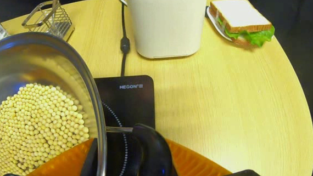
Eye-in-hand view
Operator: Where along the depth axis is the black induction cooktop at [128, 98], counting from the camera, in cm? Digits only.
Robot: 24.6
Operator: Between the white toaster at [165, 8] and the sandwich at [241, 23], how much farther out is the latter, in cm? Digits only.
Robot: 7.7
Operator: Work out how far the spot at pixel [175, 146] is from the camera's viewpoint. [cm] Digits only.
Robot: 12.8
